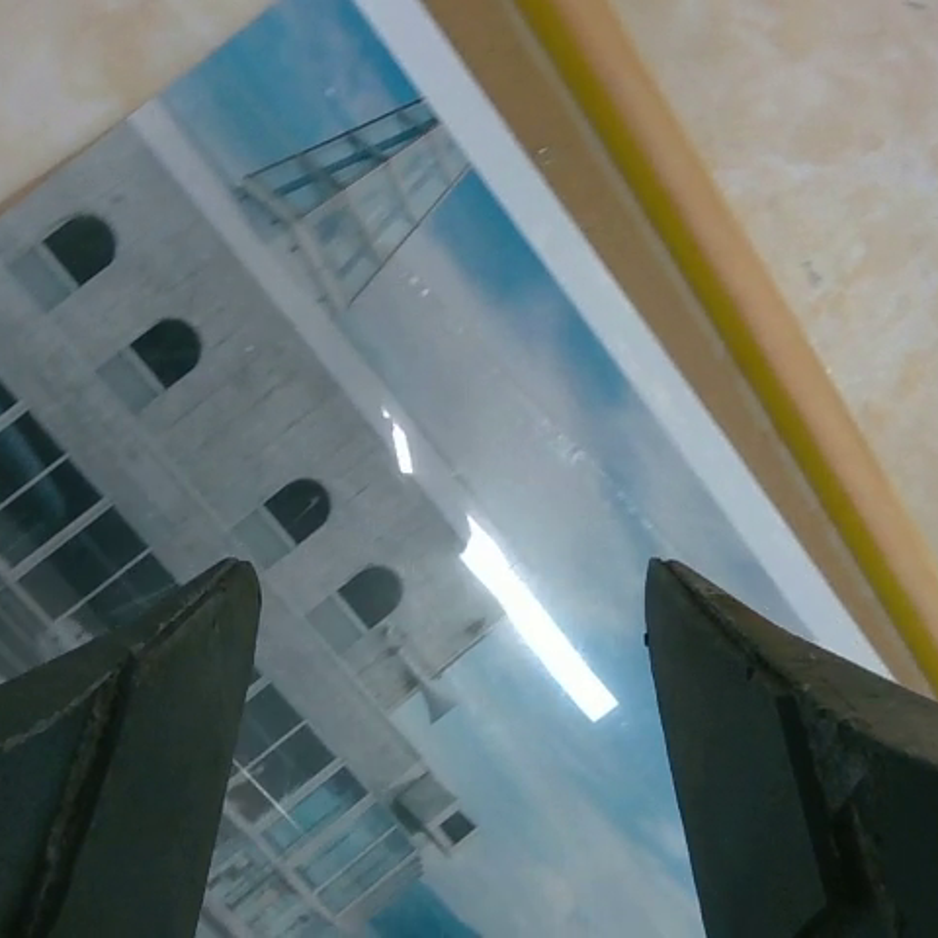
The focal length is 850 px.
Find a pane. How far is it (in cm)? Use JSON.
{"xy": [104, 546], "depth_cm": 24.9}
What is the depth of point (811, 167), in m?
0.270
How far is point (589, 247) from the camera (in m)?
0.260
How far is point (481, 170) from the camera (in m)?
0.252
